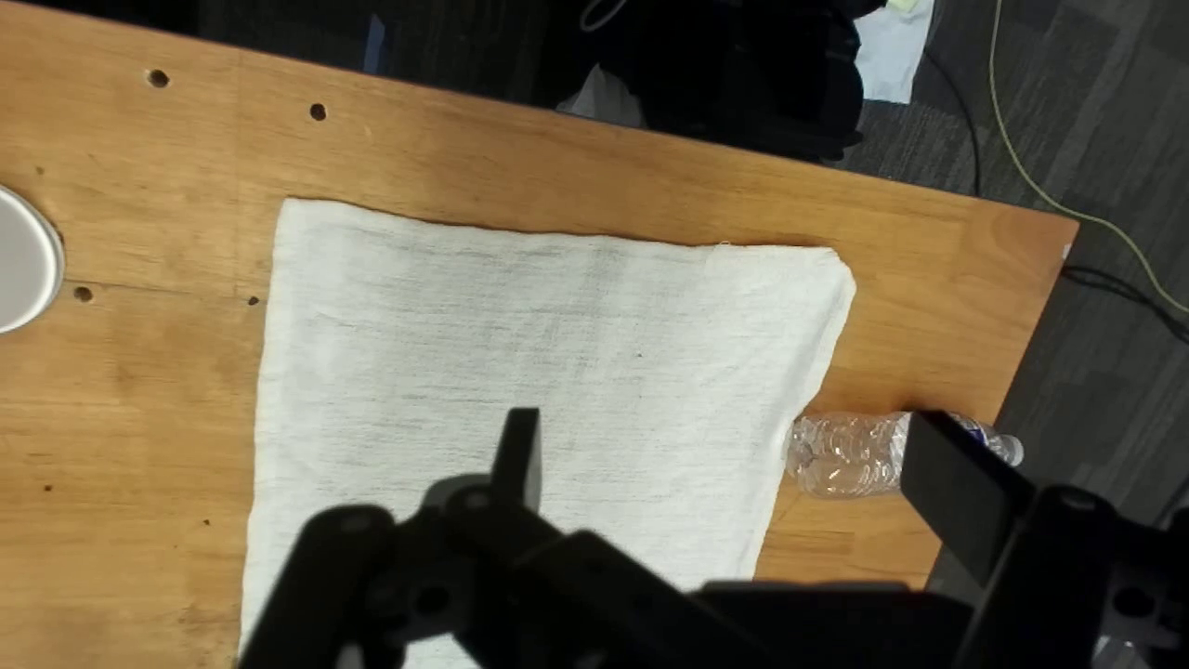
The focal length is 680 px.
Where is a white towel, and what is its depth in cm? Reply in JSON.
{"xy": [443, 323], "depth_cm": 44.7}
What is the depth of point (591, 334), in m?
0.473
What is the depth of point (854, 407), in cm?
55.1
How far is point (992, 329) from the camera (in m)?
0.556
